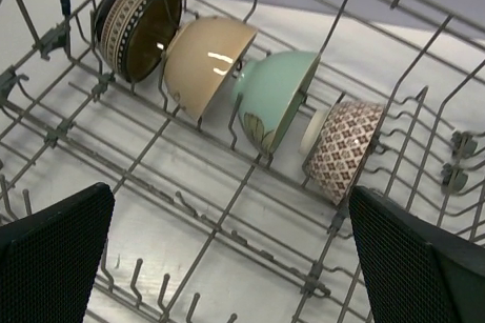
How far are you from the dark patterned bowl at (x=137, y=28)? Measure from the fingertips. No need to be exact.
294 mm
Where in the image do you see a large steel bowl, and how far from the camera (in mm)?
Large steel bowl not found
